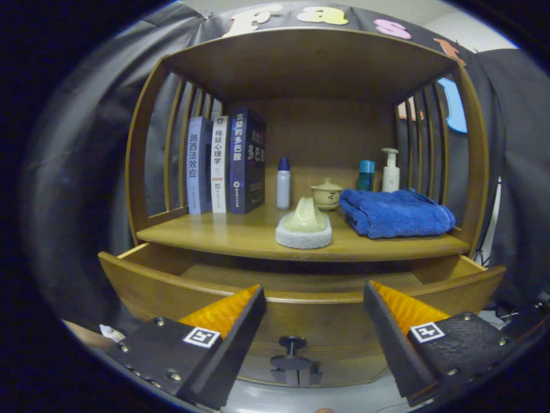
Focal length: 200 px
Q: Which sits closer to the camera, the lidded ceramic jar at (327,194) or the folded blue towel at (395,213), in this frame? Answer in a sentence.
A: The nearer to the camera, of the lidded ceramic jar at (327,194) and the folded blue towel at (395,213), is the folded blue towel.
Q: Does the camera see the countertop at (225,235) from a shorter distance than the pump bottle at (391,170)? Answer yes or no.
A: Yes
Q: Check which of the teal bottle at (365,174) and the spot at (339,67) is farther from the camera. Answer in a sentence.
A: Of the pair the teal bottle at (365,174) and the spot at (339,67), the one farther out is the teal bottle at (365,174).
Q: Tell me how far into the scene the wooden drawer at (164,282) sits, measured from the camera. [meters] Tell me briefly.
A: The depth of the wooden drawer at (164,282) is 0.160 m.
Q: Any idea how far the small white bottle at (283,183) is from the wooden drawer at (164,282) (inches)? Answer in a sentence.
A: The distance separating the small white bottle at (283,183) and the wooden drawer at (164,282) is roughly 14.3 in.
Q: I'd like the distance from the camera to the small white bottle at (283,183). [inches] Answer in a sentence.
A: The small white bottle at (283,183) appears at a camera distance of 18.4 in.
